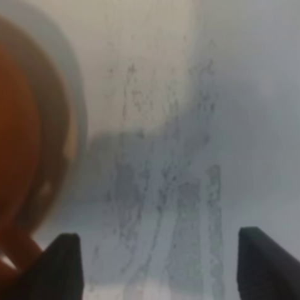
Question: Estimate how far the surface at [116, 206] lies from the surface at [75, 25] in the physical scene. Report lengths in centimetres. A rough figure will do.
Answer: Somewhere around 8 cm.

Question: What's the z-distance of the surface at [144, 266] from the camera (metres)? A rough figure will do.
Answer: I'd estimate 0.16 m.

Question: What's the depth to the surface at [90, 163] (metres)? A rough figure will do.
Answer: 0.16 m from the camera.

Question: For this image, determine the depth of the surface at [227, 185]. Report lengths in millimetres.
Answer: Approximately 163 mm.

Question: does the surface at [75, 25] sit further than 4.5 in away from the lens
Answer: Yes

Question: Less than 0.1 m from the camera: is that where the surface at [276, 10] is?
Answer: No

